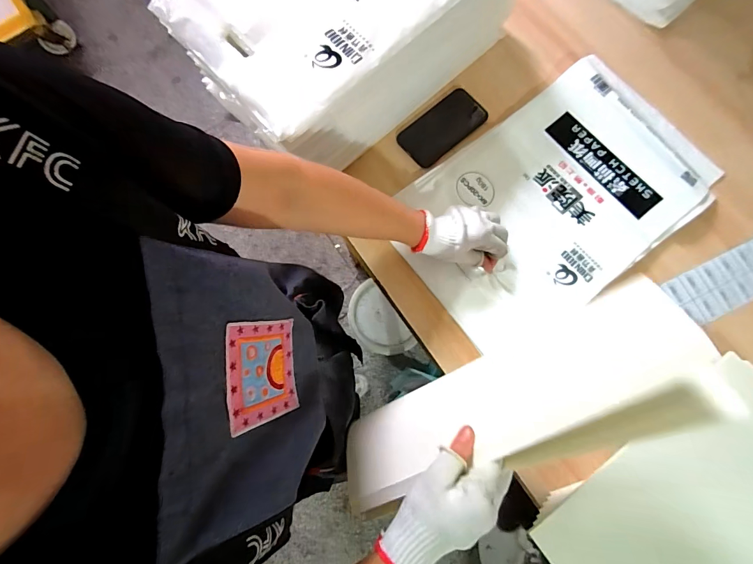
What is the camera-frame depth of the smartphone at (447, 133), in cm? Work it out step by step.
Edge pixels: (408, 155), (476, 100)
Real size parallel to the image plane ≈ 14.8 cm
Apparent size = √((476 − 408)² + (155 − 100)²) = 87 px
Focal length ≈ 360 px
Distance = focal length × real size / apparent size = 360 × 14.8 / 87 = 61.2 cm
